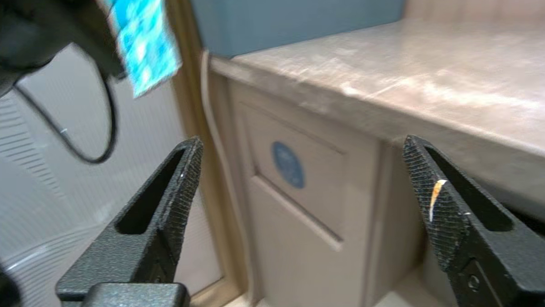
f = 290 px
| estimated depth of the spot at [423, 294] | 53.0 centimetres |
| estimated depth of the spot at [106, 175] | 69.3 centimetres |
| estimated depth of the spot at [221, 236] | 88.9 centimetres |
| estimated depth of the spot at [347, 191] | 44.5 centimetres |
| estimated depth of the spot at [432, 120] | 25.0 centimetres |
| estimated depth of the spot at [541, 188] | 19.7 centimetres |
